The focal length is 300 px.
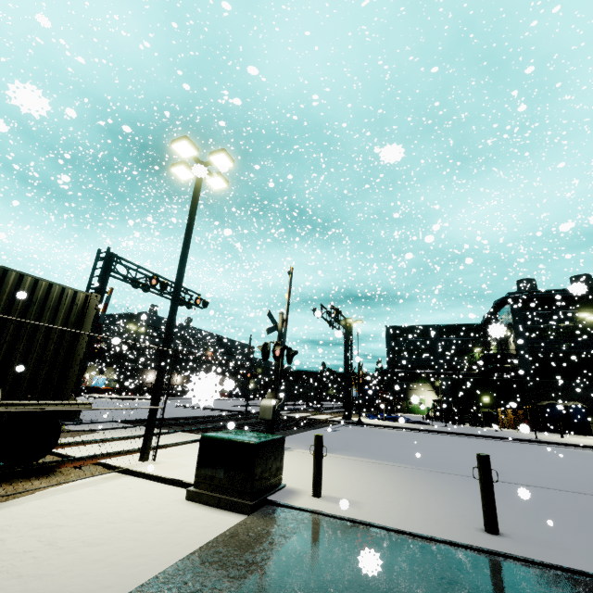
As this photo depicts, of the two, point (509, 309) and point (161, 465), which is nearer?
point (161, 465)

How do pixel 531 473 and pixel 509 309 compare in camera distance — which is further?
pixel 509 309

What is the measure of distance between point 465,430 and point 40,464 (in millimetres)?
27008

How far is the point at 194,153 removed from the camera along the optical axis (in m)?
10.3

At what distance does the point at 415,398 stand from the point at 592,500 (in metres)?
5.28

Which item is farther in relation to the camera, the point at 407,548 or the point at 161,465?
the point at 161,465

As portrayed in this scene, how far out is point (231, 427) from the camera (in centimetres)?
580

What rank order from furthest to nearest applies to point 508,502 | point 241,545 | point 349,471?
point 349,471, point 508,502, point 241,545

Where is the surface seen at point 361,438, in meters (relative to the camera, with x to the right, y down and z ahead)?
(3.78, 8.22, 17.14)

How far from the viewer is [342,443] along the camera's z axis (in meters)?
15.0

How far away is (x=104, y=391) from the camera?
1703 inches

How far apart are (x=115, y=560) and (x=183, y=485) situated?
2916 millimetres

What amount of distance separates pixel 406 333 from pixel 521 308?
20894 millimetres

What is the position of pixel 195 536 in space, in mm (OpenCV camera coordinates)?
(-1522, 3594, 4449)

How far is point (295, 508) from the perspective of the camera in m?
5.50

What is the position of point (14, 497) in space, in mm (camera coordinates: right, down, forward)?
(-5156, 3666, 5418)

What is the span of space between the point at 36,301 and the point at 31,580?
533 centimetres

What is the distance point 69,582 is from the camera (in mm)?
3258

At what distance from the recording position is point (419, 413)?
48875 millimetres

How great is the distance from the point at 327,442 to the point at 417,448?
14.7ft

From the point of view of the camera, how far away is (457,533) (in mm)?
4773

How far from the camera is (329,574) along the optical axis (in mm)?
3561

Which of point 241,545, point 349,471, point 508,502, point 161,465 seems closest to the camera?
point 241,545
